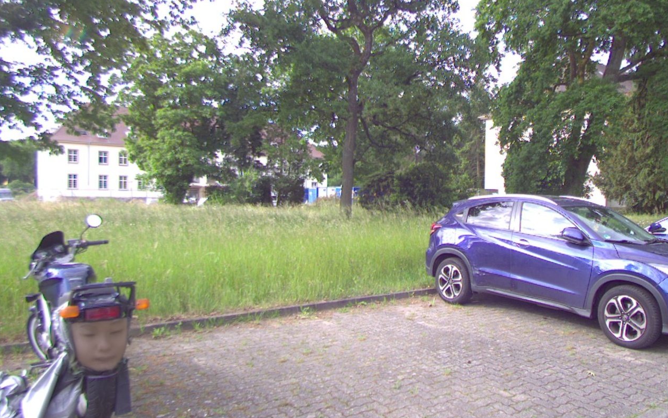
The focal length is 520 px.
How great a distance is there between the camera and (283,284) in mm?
7416

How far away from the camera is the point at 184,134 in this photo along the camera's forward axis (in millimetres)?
45969

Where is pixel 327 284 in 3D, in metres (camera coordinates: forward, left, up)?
(7.58, 0.07, -1.04)

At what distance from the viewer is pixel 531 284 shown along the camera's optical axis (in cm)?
637

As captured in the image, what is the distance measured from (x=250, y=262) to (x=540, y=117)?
23318 mm

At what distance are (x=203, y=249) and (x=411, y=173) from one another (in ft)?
83.7

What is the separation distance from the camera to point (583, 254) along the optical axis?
583 cm

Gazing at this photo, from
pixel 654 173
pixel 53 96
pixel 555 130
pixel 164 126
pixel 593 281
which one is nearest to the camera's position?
pixel 593 281

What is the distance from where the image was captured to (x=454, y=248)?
741cm

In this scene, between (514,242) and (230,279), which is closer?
(514,242)

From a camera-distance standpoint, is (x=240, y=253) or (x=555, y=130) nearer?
(x=240, y=253)

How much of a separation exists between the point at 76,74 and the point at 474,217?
2403cm

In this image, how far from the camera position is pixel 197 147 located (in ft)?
160

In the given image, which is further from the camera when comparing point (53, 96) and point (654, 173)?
point (654, 173)

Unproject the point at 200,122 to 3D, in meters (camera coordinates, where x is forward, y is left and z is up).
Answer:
(52.61, 12.83, 8.05)

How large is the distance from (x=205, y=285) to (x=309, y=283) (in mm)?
1399

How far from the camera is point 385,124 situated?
89.7 feet

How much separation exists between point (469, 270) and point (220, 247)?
388 centimetres

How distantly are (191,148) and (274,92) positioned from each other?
77.4 feet

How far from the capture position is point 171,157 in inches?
1853

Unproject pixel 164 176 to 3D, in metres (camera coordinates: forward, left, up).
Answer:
(47.07, 14.50, 2.71)

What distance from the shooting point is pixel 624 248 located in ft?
18.1

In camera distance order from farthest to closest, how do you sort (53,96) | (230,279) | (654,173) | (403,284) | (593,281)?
1. (654,173)
2. (53,96)
3. (403,284)
4. (230,279)
5. (593,281)
